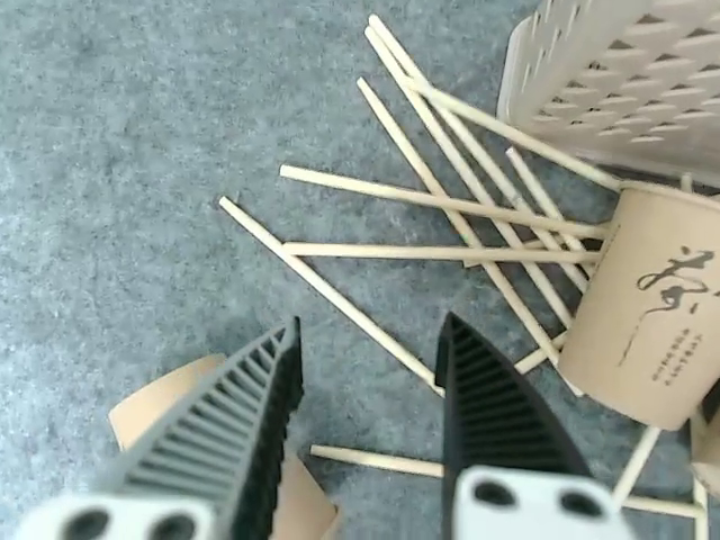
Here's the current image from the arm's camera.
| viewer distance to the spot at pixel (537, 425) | 9 centimeters |
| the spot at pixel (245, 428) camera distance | 9 centimeters |
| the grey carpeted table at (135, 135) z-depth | 25 centimeters |
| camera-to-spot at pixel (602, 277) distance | 20 centimeters |
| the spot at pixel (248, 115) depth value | 25 centimeters |
